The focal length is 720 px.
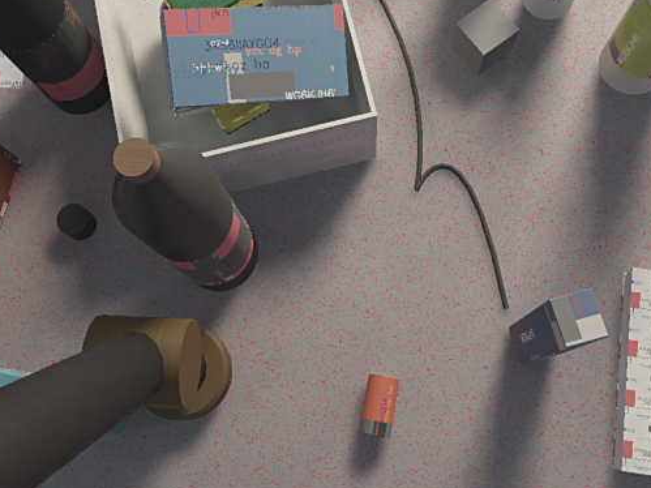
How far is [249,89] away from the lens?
71.5 cm

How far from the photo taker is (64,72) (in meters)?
0.783

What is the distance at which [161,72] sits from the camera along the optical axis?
880mm

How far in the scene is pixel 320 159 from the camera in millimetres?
806

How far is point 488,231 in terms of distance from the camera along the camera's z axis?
80.6cm

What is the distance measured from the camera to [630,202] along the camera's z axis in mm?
810

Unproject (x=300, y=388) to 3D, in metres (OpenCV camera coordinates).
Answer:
(-0.027, 0.157, 0.783)

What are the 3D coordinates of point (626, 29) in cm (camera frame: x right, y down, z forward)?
(31.2, -22.2, 76.0)

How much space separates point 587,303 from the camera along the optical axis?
23.77 inches

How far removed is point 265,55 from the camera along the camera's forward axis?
28.17 inches

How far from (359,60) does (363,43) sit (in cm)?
14.8

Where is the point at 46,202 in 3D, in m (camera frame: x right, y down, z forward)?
(-0.331, -0.049, 0.852)

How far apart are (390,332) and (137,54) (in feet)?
1.499

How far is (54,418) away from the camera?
1.331 feet
